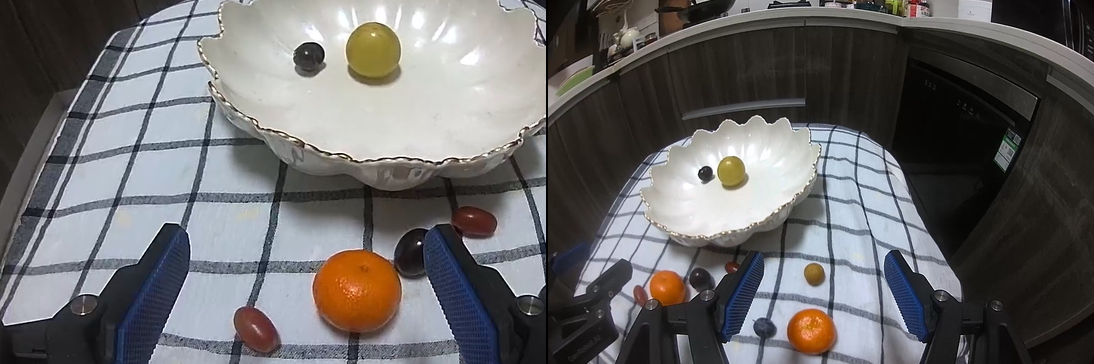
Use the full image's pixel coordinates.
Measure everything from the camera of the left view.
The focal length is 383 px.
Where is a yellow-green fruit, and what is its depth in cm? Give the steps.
Position in the image: (372, 50)
Edges: (373, 21), (373, 80)
Size in pixels = 80 - 21 = 59 px
Physical size ≈ 5.0 cm
Depth = focal length * physical size / size in pixels = 383 * 5.0 / 59 = 32.5 cm
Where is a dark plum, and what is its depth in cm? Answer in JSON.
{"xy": [408, 252], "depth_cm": 20.0}
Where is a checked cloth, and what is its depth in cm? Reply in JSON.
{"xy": [162, 153], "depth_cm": 28.7}
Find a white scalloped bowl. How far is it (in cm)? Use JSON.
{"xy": [473, 135], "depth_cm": 27.0}
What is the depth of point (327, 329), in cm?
18.8
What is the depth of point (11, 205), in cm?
76.0
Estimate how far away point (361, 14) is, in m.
0.379
